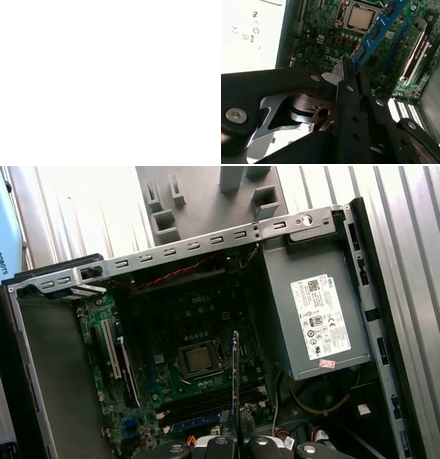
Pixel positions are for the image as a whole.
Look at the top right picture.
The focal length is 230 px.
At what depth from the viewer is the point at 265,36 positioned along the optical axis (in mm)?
253

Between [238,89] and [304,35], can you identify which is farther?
[304,35]

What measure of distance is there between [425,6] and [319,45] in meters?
0.18

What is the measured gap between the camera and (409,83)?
16.93 inches

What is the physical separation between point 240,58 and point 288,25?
71mm

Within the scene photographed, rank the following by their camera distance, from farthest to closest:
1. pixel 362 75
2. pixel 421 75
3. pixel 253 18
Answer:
pixel 421 75 → pixel 253 18 → pixel 362 75

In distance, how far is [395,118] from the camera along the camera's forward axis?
38.2 centimetres

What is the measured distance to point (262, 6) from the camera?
0.24 metres

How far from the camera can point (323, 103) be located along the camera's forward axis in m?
0.12

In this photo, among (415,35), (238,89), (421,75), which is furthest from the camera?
(421,75)

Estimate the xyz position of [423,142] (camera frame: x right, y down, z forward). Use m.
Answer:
(0.045, 0.029, 0.109)

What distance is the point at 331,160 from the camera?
0.248 ft

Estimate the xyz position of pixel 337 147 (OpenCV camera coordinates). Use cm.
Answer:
(0.2, 2.2, 7.7)

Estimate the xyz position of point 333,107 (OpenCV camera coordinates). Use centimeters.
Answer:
(0.1, 1.2, 11.0)

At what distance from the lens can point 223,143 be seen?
7.1 cm

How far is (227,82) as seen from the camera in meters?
0.09

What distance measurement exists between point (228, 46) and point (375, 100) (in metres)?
0.20

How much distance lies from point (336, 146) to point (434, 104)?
356 mm

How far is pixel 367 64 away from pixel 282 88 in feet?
1.09

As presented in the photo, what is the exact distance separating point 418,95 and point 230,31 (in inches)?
13.55

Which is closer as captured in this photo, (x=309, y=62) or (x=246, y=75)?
(x=246, y=75)

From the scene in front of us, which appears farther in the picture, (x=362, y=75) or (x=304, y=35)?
(x=304, y=35)

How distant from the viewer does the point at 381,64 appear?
0.41 meters
